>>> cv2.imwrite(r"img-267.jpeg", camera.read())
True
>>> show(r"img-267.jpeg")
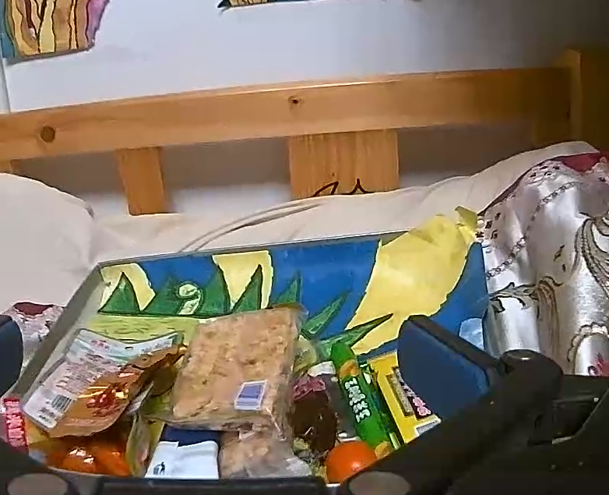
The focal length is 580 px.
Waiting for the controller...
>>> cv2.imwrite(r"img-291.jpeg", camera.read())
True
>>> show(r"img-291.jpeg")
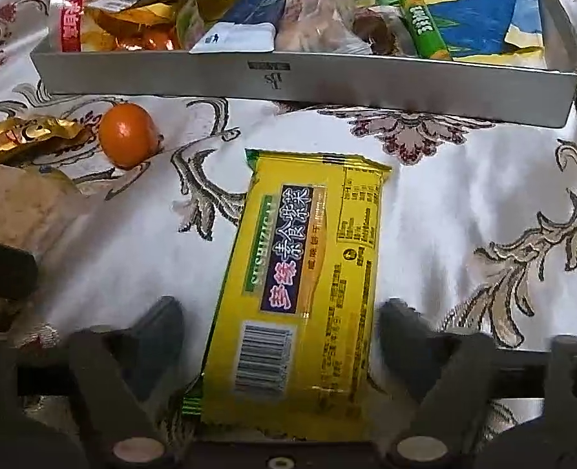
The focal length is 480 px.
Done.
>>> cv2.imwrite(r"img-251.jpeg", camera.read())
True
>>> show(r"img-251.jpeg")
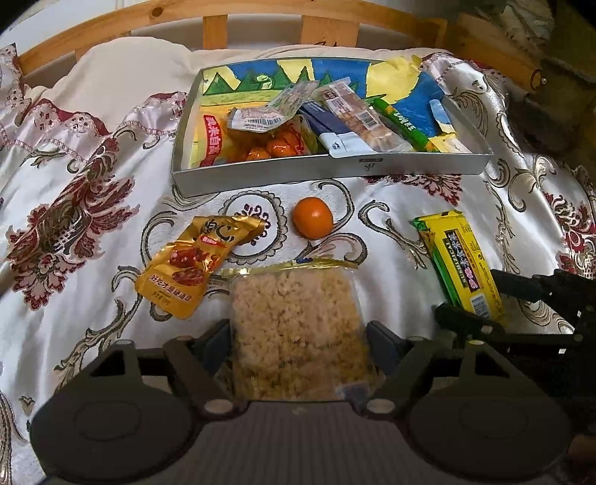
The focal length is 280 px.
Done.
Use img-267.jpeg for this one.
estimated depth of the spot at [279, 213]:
58.4 cm
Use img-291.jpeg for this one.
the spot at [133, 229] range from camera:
18.2 cm
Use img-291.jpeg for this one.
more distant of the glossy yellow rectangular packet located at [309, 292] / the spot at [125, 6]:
The spot at [125, 6]
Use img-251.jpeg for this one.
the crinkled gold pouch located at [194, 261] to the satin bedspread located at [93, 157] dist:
17.6 cm
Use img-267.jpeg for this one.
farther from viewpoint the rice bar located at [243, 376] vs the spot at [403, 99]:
The spot at [403, 99]
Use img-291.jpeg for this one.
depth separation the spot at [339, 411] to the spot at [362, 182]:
5.5 cm
